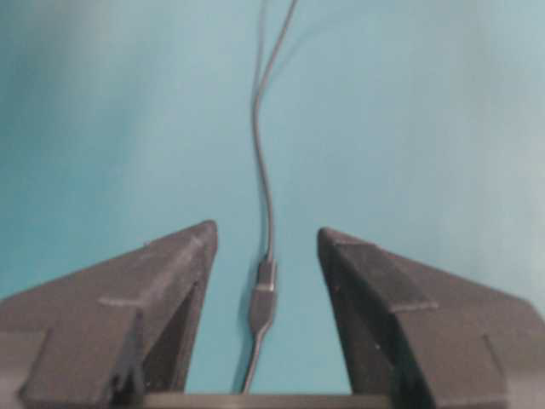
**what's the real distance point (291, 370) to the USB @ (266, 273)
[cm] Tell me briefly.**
Straight-line distance, point (291, 370) to the USB @ (266, 273): 6.7 centimetres.

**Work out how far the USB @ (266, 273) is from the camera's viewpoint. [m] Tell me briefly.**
The USB @ (266, 273) lies at roughly 0.385 metres from the camera.

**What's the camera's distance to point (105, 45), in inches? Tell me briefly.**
In this image, the depth of point (105, 45) is roughly 17.5 inches.

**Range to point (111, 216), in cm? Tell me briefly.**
From where the picture was taken, point (111, 216) is about 39.5 centimetres away.

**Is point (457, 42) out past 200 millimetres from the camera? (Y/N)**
Y

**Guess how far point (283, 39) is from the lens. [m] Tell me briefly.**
Relative to the camera, point (283, 39) sits at a depth of 0.466 metres.

